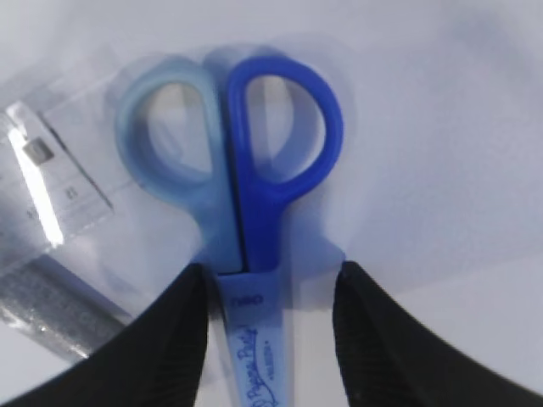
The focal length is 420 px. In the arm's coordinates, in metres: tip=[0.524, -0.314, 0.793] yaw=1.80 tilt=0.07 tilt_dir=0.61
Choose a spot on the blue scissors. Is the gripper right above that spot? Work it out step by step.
Blue scissors: pixel (246, 212)
Spot straight below the gripper: (269, 274)
Error right in the image ≈ -0.006 m
Error up in the image ≈ 0.025 m
Image right, in the arm's axes = (cos(yaw), sin(yaw)) = (cos(1.80), sin(1.80)) = (-0.227, 0.974)
Image up, in the arm's axes = (-sin(yaw), cos(yaw)) = (-0.974, -0.227)
Move = error right × image right + error up × image up = -0.006 × (-0.227, 0.974) + 0.025 × (-0.974, -0.227) = (-0.023, -0.012) m
Target = tip + move = (0.524, -0.314) + (-0.023, -0.012) = (0.501, -0.326) m
Length of the move = √((-0.023)² + (-0.012)²) = 0.026 m
Lined up (within 0.02 m)? 0.026 ≥ 0.02, so no
